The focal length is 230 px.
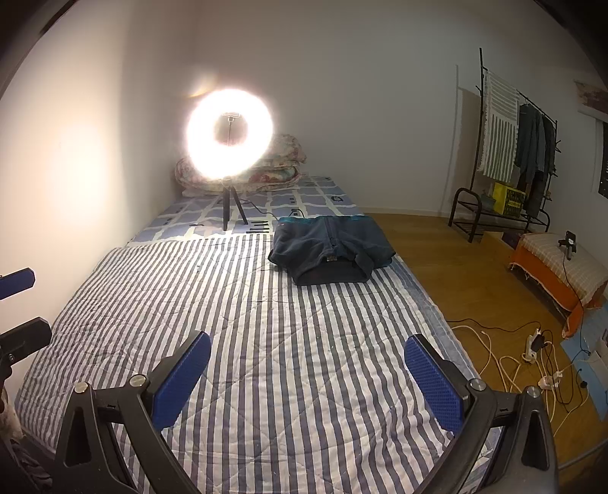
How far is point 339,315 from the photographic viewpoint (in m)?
0.455

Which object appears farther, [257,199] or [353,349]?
[257,199]

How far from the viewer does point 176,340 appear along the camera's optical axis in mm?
377

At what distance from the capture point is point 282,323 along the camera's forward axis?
429 mm

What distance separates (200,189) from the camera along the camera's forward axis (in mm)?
1260

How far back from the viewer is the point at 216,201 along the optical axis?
3.789 feet

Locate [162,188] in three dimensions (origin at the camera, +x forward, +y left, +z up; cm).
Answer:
(110.8, 81.5, 42.3)

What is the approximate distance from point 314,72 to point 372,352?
1920 mm

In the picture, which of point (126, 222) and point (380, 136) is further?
point (380, 136)

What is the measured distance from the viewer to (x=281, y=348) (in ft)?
1.248

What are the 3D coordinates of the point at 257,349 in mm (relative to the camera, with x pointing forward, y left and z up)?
(376, 82, -148)

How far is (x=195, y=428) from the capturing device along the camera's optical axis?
0.241m

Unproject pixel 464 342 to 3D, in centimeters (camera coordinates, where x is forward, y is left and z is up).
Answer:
(77.1, -66.4, -33.3)

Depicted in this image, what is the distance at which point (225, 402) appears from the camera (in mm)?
285

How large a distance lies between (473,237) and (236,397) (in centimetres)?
204.7

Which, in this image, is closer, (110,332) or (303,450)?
(303,450)

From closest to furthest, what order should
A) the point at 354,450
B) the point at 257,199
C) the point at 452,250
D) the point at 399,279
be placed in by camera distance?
the point at 354,450 → the point at 399,279 → the point at 257,199 → the point at 452,250

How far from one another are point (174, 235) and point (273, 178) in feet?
2.301

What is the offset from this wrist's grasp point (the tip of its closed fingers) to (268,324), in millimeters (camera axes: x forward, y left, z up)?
(297, 70, -79)

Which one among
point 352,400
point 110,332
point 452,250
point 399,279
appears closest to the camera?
point 352,400

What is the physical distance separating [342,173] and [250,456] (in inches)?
77.06

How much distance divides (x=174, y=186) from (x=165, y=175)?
13.1 cm

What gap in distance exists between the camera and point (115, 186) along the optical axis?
0.686 metres

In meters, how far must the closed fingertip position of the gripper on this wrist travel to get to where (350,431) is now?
0.236

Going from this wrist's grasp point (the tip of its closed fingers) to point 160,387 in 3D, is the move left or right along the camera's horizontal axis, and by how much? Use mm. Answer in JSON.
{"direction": "left", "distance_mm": 52}

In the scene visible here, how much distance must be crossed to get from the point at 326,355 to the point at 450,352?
0.786 ft

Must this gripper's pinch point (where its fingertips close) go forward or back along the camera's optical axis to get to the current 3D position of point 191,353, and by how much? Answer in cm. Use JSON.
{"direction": "back", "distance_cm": 4.1}
